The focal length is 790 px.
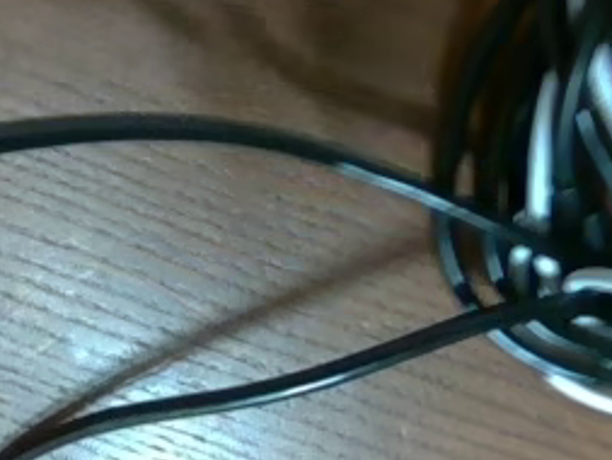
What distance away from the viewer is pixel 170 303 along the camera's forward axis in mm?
163

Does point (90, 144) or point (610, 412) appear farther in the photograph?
point (610, 412)

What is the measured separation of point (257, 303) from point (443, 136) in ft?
0.163

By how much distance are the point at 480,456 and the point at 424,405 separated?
18 mm

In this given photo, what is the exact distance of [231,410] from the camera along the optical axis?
16.8 cm

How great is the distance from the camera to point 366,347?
0.554 ft

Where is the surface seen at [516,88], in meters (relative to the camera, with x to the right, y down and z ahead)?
(0.038, -0.026, 0.155)

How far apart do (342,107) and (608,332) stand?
0.222ft

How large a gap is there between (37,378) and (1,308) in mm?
18

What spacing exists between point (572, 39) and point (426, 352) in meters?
0.065

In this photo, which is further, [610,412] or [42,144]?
[610,412]

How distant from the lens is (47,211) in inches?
6.12

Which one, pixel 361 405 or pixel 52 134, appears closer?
pixel 52 134

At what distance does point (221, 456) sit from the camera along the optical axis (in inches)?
6.78

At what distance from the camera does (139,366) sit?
166 millimetres

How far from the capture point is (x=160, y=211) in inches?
6.21

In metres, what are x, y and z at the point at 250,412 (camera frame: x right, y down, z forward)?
(-0.012, 0.040, 0.170)

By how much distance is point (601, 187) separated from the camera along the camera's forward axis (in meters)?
0.156

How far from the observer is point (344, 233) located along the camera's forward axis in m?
0.162

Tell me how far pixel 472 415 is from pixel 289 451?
4.1cm

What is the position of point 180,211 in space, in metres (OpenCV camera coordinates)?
(-0.026, -0.004, 0.158)
